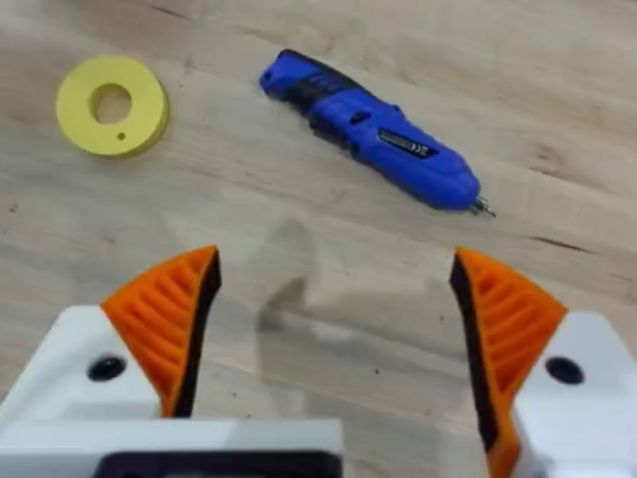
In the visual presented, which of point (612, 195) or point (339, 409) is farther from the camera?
point (612, 195)

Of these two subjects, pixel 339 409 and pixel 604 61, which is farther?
pixel 604 61

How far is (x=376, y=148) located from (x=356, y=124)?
2.6 centimetres

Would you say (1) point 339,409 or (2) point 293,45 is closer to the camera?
(1) point 339,409

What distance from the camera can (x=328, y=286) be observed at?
0.419m

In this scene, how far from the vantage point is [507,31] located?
0.453 metres

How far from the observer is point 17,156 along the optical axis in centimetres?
41.9

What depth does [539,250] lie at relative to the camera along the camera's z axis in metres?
0.431

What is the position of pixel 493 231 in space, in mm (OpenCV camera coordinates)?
(155, -7, 431)

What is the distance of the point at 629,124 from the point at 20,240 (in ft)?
1.818

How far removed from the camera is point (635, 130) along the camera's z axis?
1.469 feet

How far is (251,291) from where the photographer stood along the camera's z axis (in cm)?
41.6

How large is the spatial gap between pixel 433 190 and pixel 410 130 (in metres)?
0.053

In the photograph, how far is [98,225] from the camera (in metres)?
0.416

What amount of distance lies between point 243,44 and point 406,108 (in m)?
0.160

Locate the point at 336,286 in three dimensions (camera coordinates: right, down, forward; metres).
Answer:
(0.015, 0.041, 0.420)

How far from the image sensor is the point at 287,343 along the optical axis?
16.24 inches

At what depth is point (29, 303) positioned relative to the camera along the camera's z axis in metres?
0.407

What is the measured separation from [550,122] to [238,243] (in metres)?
0.305

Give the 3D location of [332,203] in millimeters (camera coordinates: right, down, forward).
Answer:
(12, -31, 427)

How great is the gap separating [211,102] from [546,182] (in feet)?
1.017
